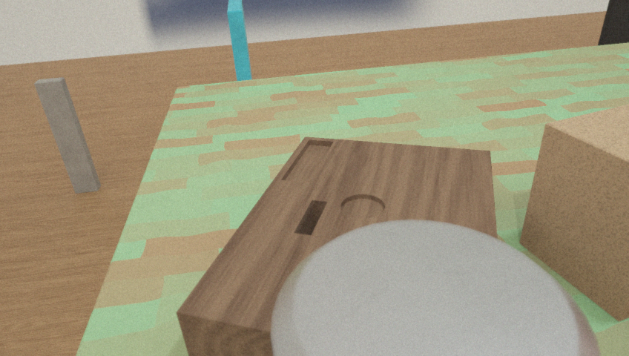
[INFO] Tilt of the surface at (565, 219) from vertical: 0 deg
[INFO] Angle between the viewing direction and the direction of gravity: 60 deg
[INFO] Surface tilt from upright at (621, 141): 90 deg
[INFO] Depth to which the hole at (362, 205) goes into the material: 3 millimetres
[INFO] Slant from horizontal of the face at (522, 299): 0 deg
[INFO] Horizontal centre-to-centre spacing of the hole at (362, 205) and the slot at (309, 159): 75 millimetres
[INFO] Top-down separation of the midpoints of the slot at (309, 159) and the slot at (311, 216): 76 millimetres
